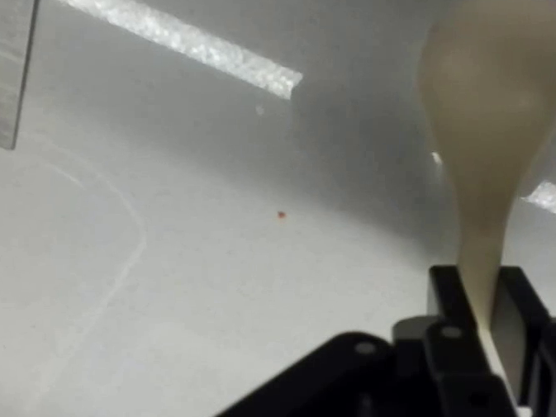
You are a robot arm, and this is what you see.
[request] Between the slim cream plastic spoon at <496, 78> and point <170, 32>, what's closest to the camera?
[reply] slim cream plastic spoon at <496, 78>
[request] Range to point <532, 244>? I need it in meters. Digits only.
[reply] 0.173
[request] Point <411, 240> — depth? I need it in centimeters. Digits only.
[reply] 17.7
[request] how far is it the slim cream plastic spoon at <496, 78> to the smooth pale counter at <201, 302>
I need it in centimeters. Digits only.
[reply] 11.3
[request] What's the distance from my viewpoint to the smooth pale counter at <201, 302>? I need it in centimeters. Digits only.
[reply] 19.7
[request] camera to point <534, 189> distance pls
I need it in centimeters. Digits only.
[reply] 16.5
